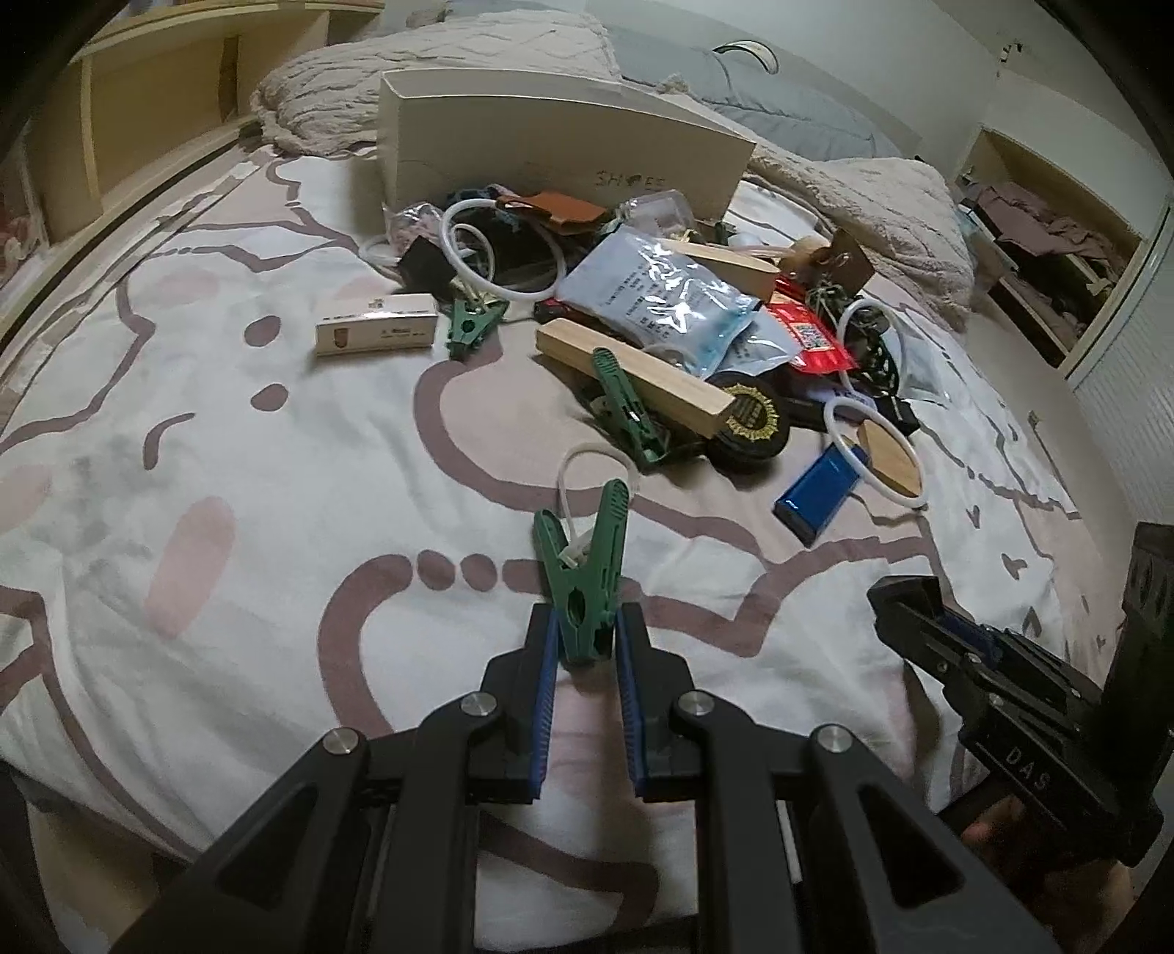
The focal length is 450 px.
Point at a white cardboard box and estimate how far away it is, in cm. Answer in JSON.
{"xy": [596, 140], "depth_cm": 25.0}
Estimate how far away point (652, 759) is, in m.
0.068
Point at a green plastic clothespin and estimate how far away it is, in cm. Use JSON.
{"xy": [585, 591], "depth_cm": 12.1}
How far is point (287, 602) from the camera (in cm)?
10.5
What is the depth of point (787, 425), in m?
0.194
